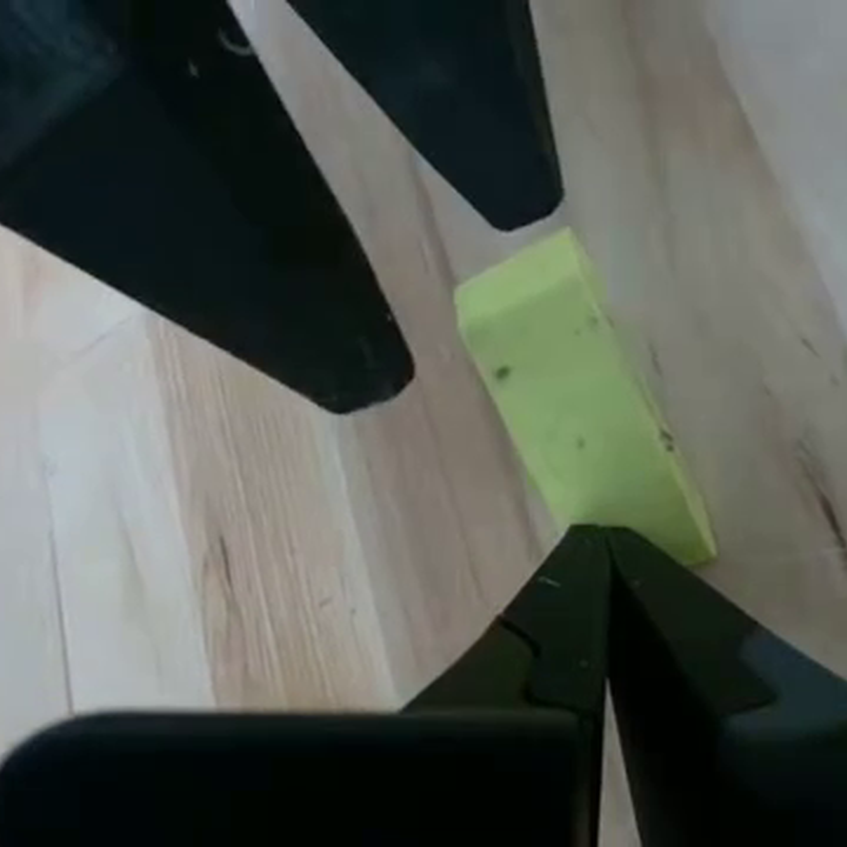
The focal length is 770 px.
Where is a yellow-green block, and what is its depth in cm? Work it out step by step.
Position in the image: (579, 396)
Opposite edges: (519, 450), (643, 392)
Size in the image = sqrt((643 - 519)^2 + (450 - 392)^2) = 137 px
Actual size ≈ 1.9 cm
Depth = focal length * actual size / size in the image = 770 * 1.9 / 137 = 10.7 cm
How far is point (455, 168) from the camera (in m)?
0.11
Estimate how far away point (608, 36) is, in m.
0.13
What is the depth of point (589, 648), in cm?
6.9
